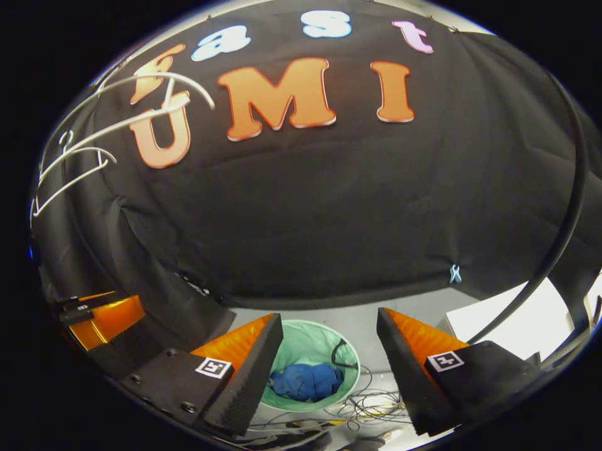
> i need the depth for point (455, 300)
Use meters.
0.905
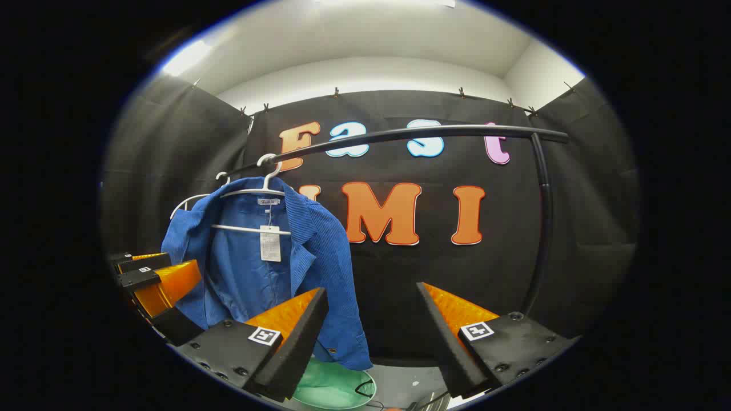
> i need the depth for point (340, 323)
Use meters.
0.386
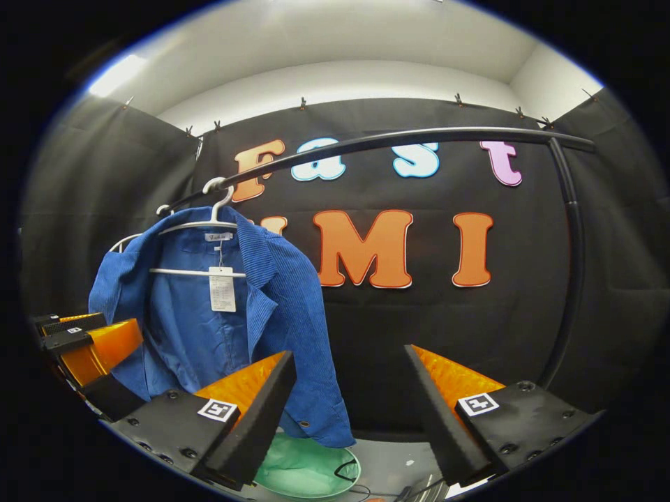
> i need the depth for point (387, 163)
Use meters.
0.848
